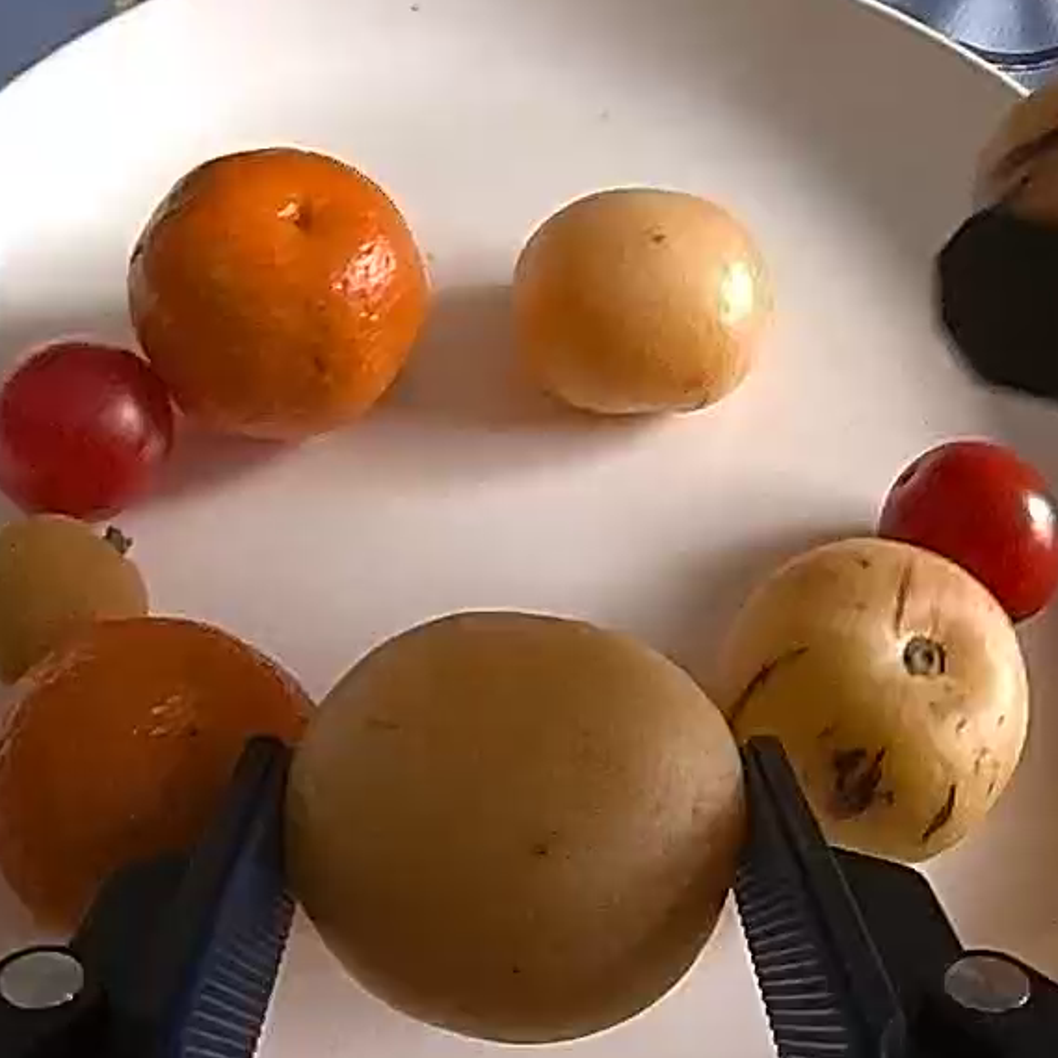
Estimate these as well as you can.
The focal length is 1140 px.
Query: If a finger tracing straight across the picture must touch the round tan fruit near (508, 798) before the small red tomato near (973, 504), does it start from the left or right? Answer in JSON.
Result: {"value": "left"}
Query: Suppose someone mistakenly exchanged the positions of the small red tomato near (973, 504) and the round tan fruit near (508, 798). Would the small red tomato near (973, 504) end up on the left or right of the round tan fruit near (508, 798) from this camera's view? Answer in JSON.
Result: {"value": "left"}
